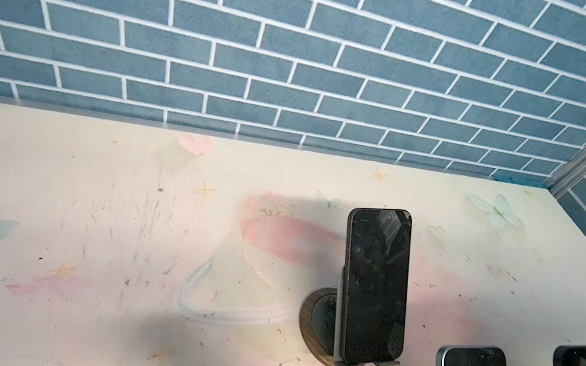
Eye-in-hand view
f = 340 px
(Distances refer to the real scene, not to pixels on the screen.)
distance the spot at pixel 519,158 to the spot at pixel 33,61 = 943 mm
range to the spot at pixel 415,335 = 433 mm
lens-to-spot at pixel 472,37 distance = 571 mm
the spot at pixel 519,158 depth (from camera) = 798 mm
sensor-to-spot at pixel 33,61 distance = 475 mm
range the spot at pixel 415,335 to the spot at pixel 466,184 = 399 mm
